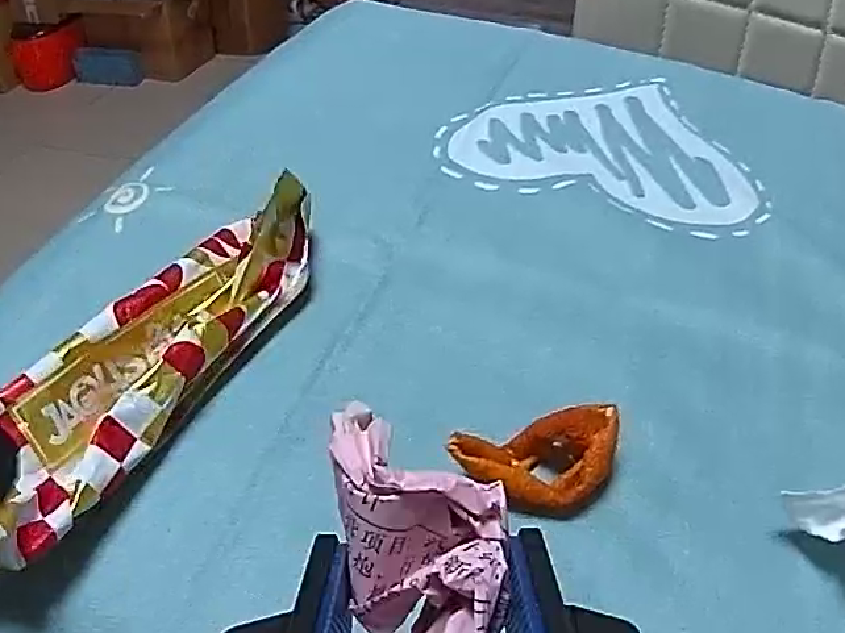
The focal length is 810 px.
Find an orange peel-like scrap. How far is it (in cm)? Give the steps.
Position in the image: (575, 440)
Opposite edges: (531, 423), (552, 512)
Size in pixels = √((552 - 531)² + (512 - 423)²) = 91 px
Real size ≈ 2.8 cm
Distance = focal length · real size / size in pixels = 810 · 2.8 / 91 = 24.9 cm
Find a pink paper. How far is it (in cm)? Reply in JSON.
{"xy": [423, 534], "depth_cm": 11.5}
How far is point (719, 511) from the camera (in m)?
0.24
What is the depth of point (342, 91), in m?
0.43
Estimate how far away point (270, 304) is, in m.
0.29
